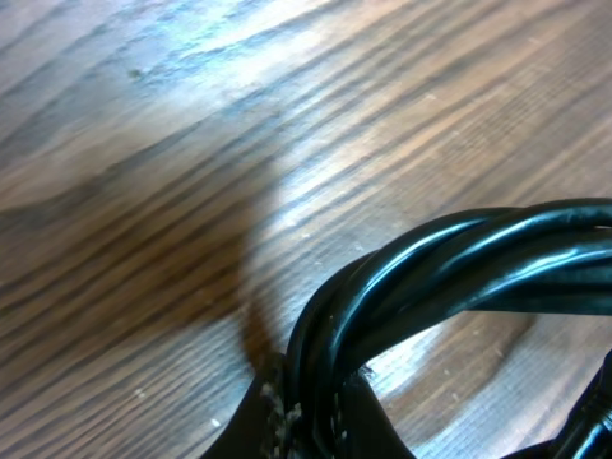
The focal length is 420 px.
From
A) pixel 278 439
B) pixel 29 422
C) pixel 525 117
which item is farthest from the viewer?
pixel 525 117

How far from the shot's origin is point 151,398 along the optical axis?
11.2 centimetres

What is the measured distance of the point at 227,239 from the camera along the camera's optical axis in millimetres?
111

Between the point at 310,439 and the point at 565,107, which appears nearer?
the point at 310,439

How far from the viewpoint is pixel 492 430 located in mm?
149

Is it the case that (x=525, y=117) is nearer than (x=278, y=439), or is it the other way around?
(x=278, y=439)

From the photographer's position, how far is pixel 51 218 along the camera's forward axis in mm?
99

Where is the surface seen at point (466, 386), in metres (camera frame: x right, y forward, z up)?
(0.056, 0.142, -0.055)

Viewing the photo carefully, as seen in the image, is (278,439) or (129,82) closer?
(278,439)

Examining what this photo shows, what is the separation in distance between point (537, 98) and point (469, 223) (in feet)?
0.269

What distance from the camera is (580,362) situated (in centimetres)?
15.6

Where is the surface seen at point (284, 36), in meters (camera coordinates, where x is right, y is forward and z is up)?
(-0.005, 0.107, 0.050)

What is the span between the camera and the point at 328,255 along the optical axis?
0.392 ft

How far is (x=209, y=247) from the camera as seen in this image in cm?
11.0

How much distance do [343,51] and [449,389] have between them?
0.114 meters

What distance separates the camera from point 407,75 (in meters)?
0.117

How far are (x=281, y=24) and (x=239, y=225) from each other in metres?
0.053

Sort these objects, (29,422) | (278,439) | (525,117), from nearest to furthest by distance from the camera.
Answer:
(278,439) → (29,422) → (525,117)

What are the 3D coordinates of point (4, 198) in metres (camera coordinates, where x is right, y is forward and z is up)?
(-0.068, 0.096, 0.007)

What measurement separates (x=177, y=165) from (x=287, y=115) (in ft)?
0.102

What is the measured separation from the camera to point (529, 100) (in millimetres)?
130

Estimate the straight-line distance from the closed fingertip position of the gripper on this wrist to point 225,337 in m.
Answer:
0.032

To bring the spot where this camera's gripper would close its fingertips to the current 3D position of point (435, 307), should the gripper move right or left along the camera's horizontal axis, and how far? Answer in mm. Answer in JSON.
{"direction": "right", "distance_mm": 20}

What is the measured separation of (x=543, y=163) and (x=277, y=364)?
0.111 meters

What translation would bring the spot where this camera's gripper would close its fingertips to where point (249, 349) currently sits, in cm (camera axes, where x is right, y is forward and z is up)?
(-1.9, 2.3, 0.0)

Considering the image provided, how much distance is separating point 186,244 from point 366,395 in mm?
61

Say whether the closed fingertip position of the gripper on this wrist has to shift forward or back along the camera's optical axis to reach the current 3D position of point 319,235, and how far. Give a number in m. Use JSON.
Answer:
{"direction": "forward", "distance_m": 0.023}
